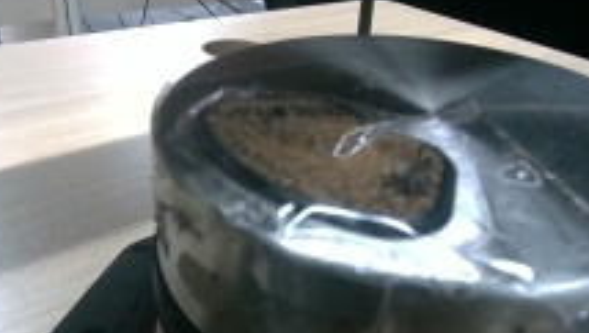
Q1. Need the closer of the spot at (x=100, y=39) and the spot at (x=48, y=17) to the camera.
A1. The spot at (x=100, y=39).

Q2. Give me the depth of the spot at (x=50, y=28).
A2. 158.9 centimeters.

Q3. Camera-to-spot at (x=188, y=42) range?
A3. 46.4 centimeters.

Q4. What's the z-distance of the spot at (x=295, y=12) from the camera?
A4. 58.3 centimeters.

